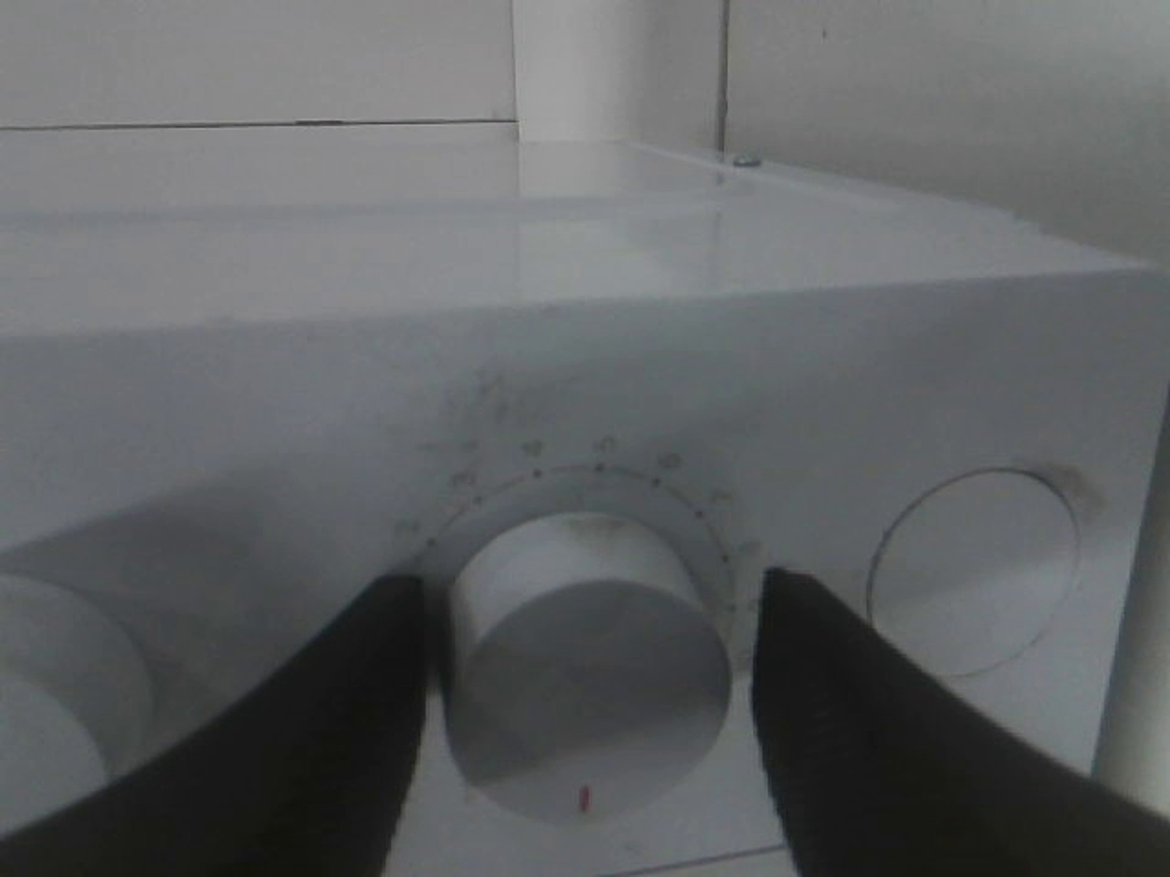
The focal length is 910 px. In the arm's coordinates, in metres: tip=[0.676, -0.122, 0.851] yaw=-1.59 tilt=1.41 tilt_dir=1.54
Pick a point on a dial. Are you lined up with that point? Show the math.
Dial: at (582, 550)
Spot straight below the gripper: (586, 641)
Error right in the image ≈ 0.002 m
Error up in the image ≈ 0.015 m
Image right, in the arm's axes = (cos(yaw), sin(yaw)) = (cos(-1.59), sin(-1.59)) = (-0.019, -1.000)
Image up, in the arm's axes = (-sin(yaw), cos(yaw)) = (1.000, -0.019)
Move = error right × image right + error up × image up = 0.002 × (-0.019, -1.000) + 0.015 × (1.000, -0.019) = (0.015, -0.002) m
Goal = tip + move = (0.676, -0.122) + (0.015, -0.002) = (0.691, -0.124) m
Length of the move = √(0.015² + (-0.002)²) = 0.015 m
Lined up (within 0.02 m)? 0.015 < 0.02, so yes
